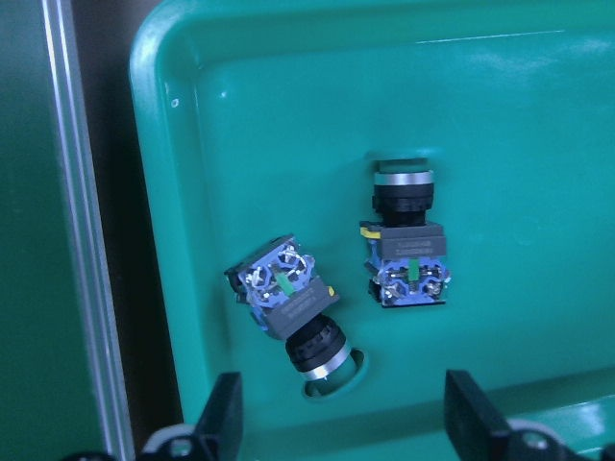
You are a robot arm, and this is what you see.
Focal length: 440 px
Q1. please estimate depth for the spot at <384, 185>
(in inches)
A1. The camera is 8.4 in from the spot at <384, 185>.

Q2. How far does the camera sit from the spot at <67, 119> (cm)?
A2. The depth is 15.7 cm.

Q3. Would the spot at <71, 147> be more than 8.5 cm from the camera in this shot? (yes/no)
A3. Yes

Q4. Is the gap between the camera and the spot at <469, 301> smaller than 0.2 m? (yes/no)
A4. No

